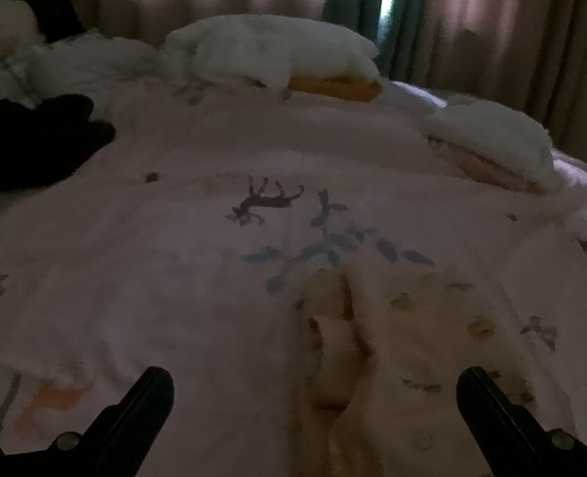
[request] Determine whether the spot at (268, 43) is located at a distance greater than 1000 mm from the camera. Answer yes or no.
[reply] No.
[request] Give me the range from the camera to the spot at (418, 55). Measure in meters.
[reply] 1.186 m from the camera.
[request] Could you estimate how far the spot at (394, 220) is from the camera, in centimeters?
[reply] I'd estimate 43.7 cm.
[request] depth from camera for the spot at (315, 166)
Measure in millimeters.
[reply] It's about 556 mm away.
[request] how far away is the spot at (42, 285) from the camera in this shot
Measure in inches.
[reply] 10.6 in or so.
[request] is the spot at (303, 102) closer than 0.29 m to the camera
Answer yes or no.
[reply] No.
